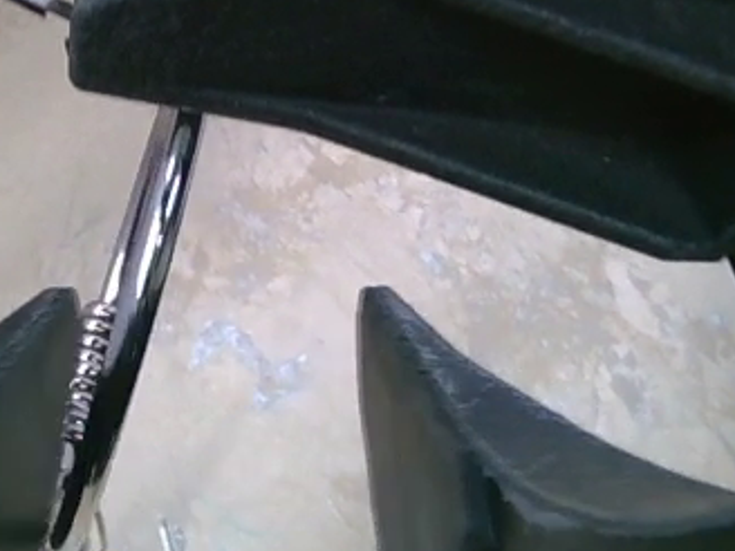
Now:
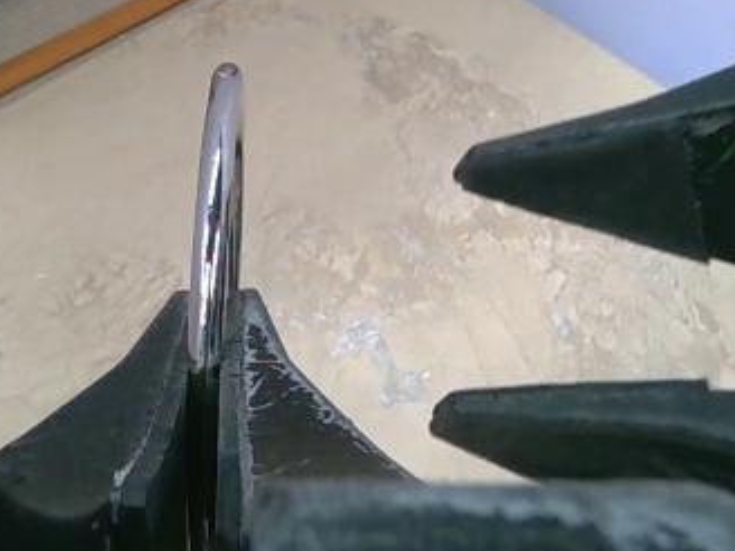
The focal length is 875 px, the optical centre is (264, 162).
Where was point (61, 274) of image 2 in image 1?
out of view
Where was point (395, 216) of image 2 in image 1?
[223, 194]
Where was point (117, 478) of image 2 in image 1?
on the gripper
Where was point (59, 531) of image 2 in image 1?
on the gripper
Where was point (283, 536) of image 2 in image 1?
on the gripper
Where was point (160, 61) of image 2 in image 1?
out of view
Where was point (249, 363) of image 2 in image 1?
on the gripper
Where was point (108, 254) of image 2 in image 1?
out of view
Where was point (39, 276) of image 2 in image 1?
out of view
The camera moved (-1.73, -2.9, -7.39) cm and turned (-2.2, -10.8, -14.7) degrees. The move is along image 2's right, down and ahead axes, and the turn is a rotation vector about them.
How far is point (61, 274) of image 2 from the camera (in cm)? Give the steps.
Same point in image 1: out of view, so can't triangulate
Estimated depth ≈ 49.6 cm
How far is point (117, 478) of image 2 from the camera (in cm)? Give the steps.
Same point in image 1: it moves with the camera, so can't triangulate
Estimated depth ≈ 7.1 cm
